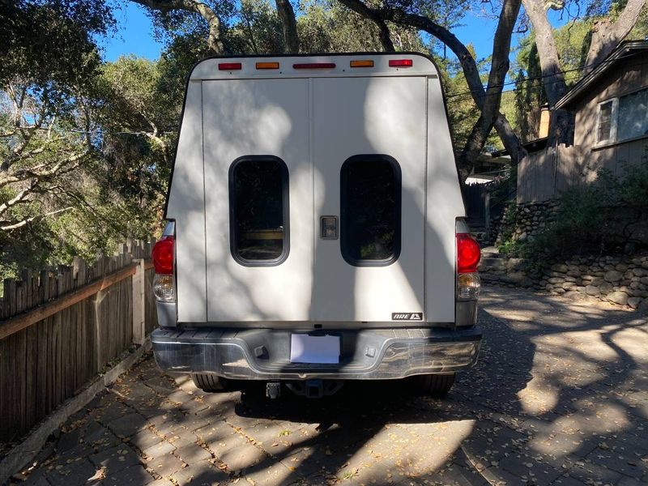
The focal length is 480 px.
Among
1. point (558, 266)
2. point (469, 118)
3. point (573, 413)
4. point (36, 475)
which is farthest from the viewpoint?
point (469, 118)

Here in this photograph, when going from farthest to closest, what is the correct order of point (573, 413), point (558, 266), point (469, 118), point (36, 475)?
point (469, 118) → point (558, 266) → point (573, 413) → point (36, 475)

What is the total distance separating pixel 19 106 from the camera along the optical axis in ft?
46.5

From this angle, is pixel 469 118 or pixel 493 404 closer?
pixel 493 404

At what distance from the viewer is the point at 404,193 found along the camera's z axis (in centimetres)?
310

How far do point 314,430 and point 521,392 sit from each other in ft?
6.47

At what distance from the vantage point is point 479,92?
1494cm

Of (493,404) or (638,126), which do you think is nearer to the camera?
(493,404)

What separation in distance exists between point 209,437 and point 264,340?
91 centimetres

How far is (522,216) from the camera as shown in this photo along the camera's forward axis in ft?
47.8

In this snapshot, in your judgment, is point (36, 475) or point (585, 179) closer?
point (36, 475)

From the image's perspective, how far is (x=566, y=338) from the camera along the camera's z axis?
6266 mm

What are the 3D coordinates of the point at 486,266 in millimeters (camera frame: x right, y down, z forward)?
(4079, 600, 12125)

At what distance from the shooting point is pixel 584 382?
457cm

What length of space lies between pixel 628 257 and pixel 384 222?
7998mm

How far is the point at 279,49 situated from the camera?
52.0ft

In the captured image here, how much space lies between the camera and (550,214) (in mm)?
12367

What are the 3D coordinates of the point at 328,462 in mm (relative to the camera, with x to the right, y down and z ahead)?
(28, 1389, 3049)

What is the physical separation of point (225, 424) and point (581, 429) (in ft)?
8.61

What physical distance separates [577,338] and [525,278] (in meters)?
4.90

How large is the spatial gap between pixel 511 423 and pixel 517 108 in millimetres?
29282

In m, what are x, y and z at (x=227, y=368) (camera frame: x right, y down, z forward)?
(-0.61, 0.79, 3.04)

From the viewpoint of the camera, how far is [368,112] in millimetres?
3096
